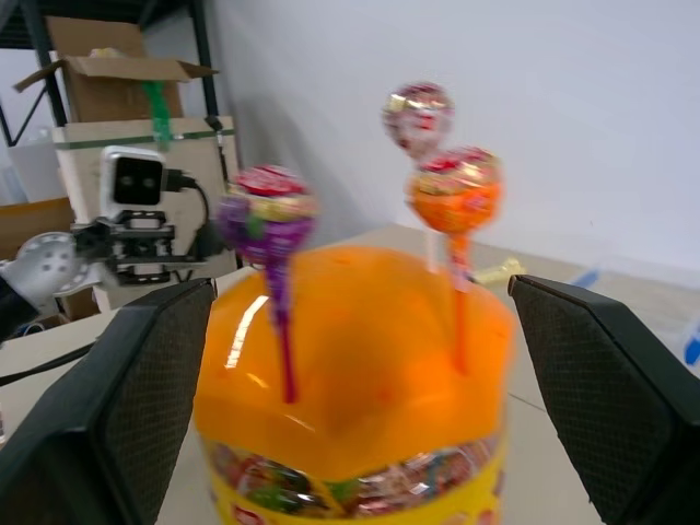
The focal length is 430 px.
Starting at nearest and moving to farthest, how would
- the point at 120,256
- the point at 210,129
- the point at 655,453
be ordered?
the point at 655,453 < the point at 120,256 < the point at 210,129

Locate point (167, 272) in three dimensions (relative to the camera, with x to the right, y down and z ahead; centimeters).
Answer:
(-13.9, 0.9, 33.9)

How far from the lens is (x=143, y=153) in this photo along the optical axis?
0.327 m

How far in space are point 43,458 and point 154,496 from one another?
0.072 feet

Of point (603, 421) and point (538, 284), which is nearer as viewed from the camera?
point (603, 421)

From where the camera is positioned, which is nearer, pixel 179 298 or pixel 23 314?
pixel 179 298

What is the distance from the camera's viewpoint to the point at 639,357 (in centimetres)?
6.3

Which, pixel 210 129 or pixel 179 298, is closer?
pixel 179 298

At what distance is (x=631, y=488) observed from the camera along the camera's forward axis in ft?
0.208

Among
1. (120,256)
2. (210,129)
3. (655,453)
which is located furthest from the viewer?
(210,129)

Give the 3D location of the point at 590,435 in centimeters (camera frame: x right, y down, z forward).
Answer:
(4.2, 2.9, 7.2)

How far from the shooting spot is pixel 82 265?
1.103 ft

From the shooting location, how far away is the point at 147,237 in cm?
33.3

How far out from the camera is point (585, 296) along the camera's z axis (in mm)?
80

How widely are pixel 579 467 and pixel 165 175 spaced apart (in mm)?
340

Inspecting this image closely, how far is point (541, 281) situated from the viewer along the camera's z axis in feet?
0.318

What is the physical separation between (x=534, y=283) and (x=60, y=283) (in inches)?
14.12

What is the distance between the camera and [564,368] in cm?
8.0

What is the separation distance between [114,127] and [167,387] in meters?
0.979

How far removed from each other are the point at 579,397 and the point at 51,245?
38.1cm

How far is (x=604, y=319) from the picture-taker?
0.071 metres

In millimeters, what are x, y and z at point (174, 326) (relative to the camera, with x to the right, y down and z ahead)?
(-31, 12, 78)
